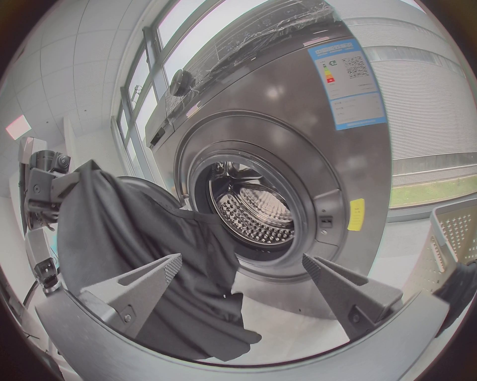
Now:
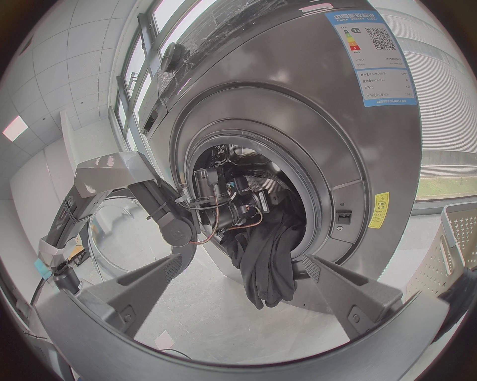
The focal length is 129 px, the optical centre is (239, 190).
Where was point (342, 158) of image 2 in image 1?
[321, 172]
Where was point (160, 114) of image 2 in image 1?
[167, 132]
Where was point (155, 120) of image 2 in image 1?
[161, 137]
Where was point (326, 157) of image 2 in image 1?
[308, 172]
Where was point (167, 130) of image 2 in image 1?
[172, 146]
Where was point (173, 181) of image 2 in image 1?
[175, 192]
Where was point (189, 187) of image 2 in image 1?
[191, 198]
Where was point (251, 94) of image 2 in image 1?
[246, 121]
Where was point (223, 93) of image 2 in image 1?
[223, 119]
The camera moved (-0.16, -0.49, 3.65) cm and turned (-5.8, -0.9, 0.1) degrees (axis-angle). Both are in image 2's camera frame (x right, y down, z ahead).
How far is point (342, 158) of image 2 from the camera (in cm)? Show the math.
Match in image 1: (321, 172)
Lens distortion: too large to triangulate
Depth by eye ≈ 12.2 cm
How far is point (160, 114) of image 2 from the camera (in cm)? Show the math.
Match in image 1: (167, 132)
Lens distortion: too large to triangulate
Depth by eye ≈ 25.5 cm
